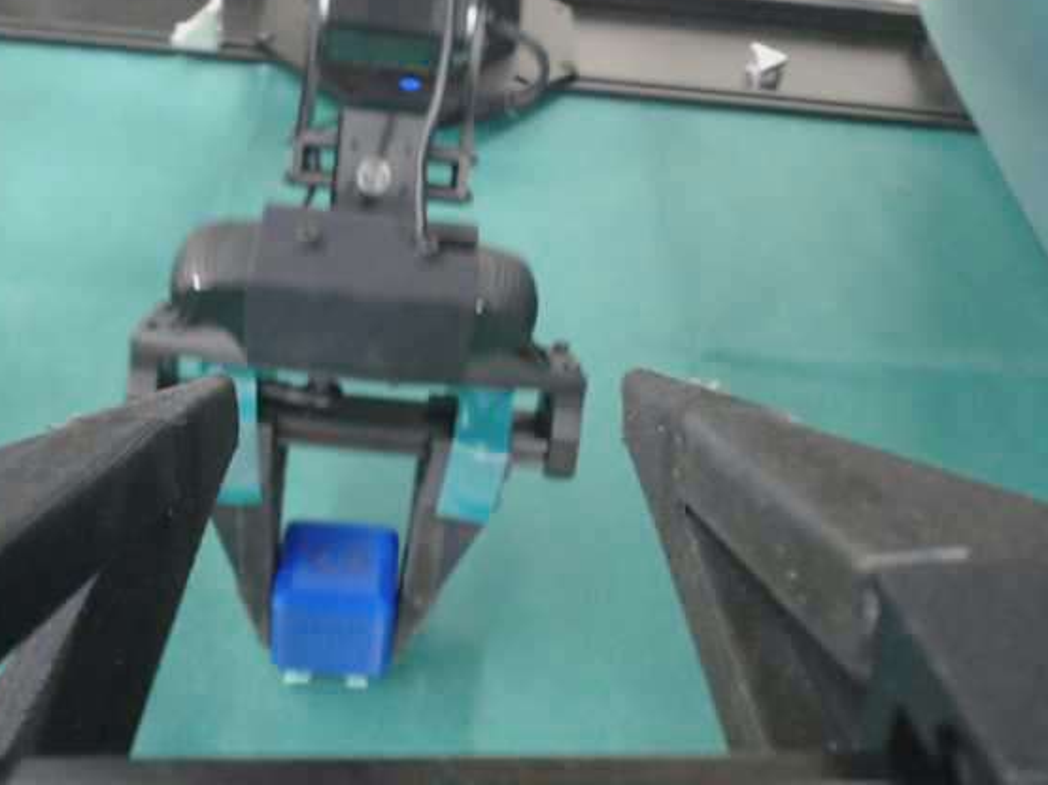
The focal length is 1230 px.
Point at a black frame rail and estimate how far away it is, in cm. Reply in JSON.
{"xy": [761, 42], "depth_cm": 82.7}
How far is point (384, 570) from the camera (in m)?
0.363
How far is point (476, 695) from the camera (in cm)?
42.3
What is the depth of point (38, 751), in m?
0.114
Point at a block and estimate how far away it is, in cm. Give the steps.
Location: (335, 595)
Opposite edges: (329, 677), (340, 524)
Span in pixels = √((340 - 329)² + (677 - 524)²) = 153 px
Physical span ≈ 4.8 cm
Distance = focal length × physical span / span in pixels = 1230 × 4.8 / 153 = 38.6 cm
